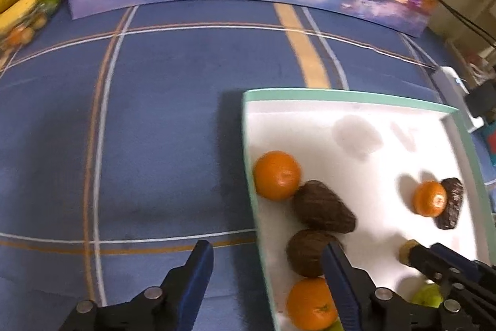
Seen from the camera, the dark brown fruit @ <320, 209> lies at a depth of 6 in.
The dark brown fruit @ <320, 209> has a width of 1 in.
